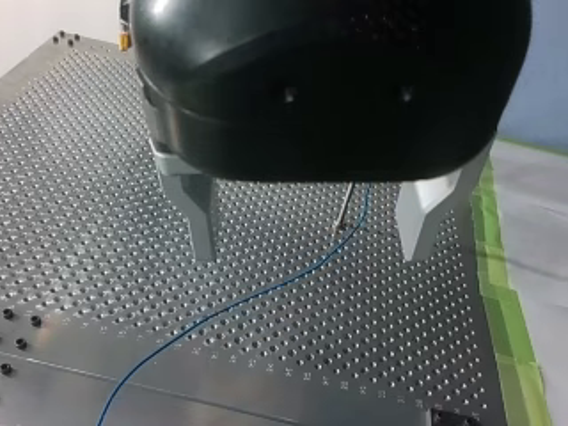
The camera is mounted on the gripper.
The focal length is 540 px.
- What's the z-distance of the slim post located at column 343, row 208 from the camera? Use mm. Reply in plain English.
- Close to 748 millimetres.
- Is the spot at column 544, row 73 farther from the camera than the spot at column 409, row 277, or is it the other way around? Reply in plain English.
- Looks like the spot at column 544, row 73.
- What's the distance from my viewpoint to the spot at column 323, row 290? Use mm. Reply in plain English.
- Approximately 661 millimetres.
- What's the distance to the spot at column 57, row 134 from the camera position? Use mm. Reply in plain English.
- Roughly 809 millimetres from the viewpoint.
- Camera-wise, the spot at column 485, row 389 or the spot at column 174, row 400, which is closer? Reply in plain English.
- Looks like the spot at column 174, row 400.
